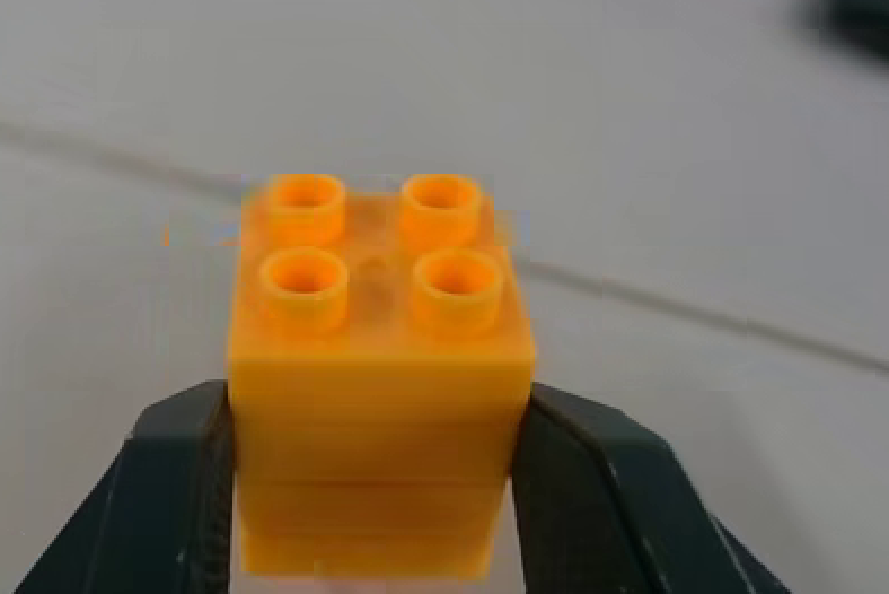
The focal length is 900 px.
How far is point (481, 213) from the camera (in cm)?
10.3
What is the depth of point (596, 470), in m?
0.07
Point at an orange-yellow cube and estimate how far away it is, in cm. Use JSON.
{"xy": [382, 369], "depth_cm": 8.7}
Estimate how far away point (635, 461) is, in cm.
7.4
